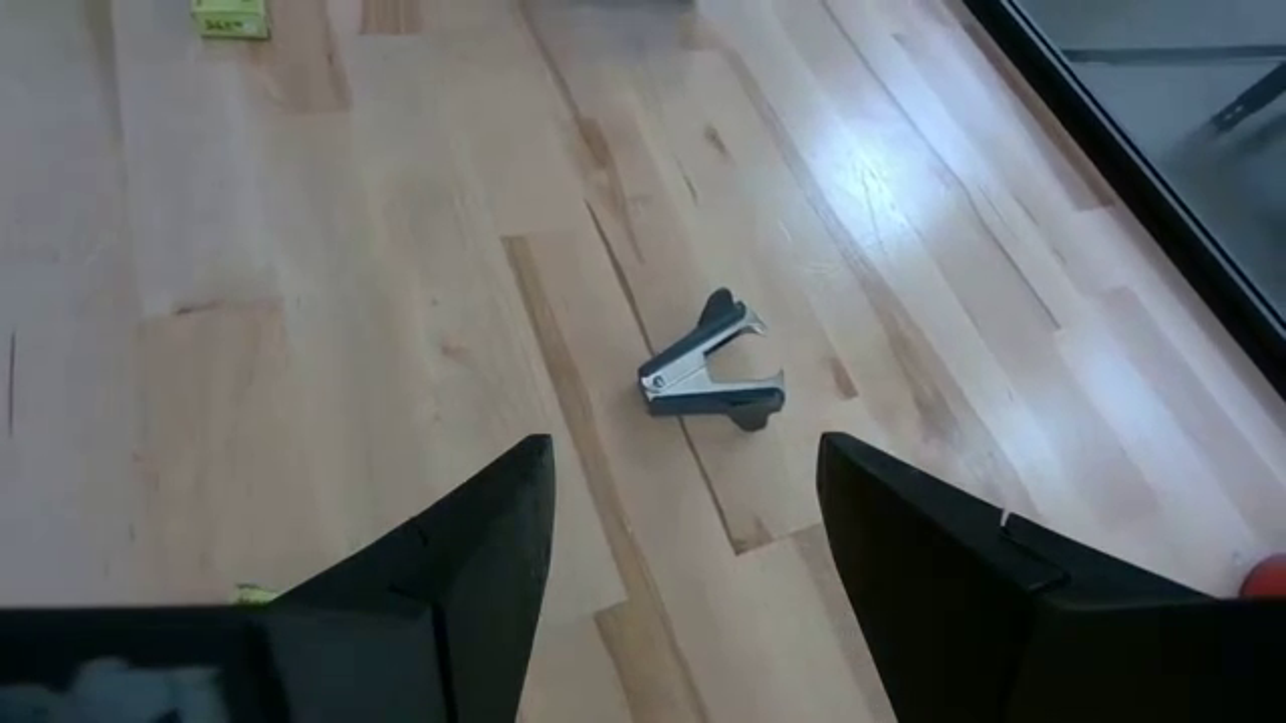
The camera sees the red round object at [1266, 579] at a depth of 0.30m.
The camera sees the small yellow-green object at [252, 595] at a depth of 0.18m.
